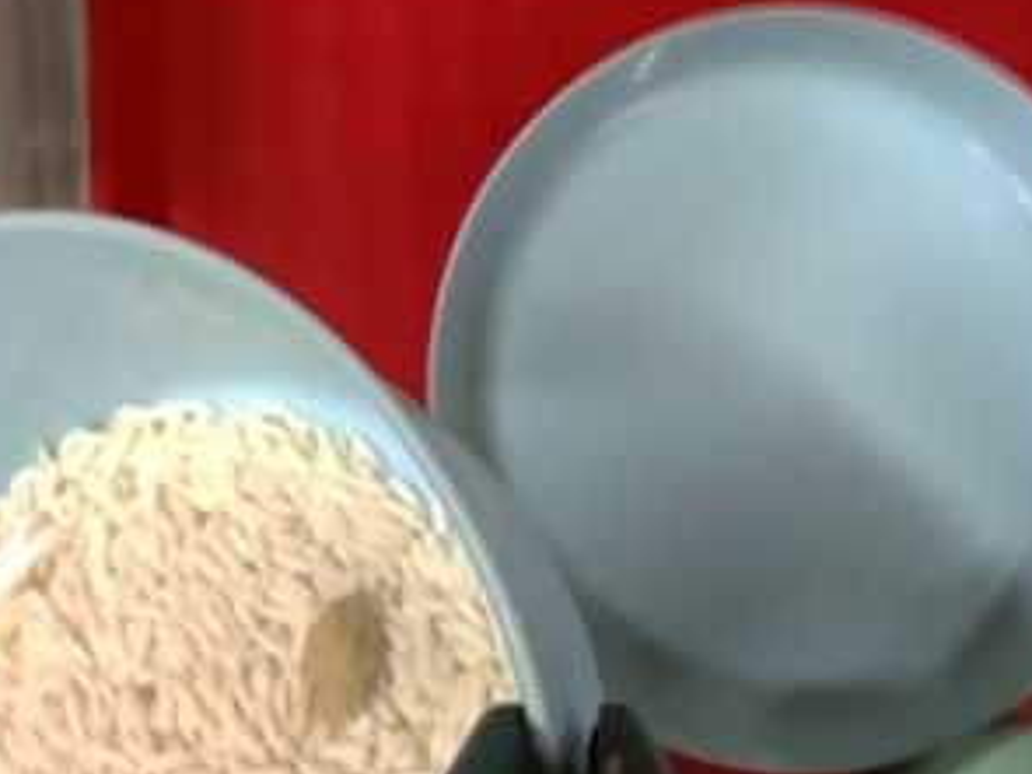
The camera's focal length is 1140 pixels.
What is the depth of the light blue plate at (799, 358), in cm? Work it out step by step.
Real size ≈ 18.8 cm
Opposite edges: (623, 55), (1021, 698)
Size in pixels = √((1021 − 623)² + (698 − 55)²) = 756 px
Distance = focal length × real size / size in pixels = 1140 × 18.8 / 756 = 28.3 cm
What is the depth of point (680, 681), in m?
0.276
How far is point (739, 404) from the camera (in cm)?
29.1
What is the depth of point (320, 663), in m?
0.127
